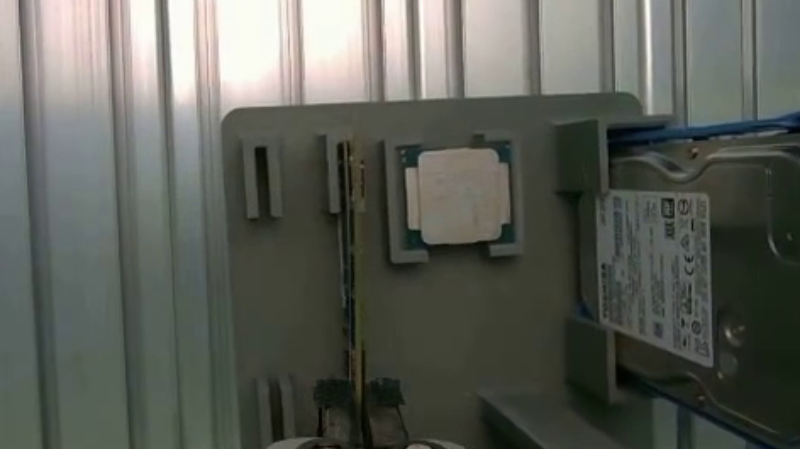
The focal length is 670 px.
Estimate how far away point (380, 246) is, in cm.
31.2
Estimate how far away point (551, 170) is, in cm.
32.3
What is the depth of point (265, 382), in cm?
30.5
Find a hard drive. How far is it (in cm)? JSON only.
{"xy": [716, 254], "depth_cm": 22.7}
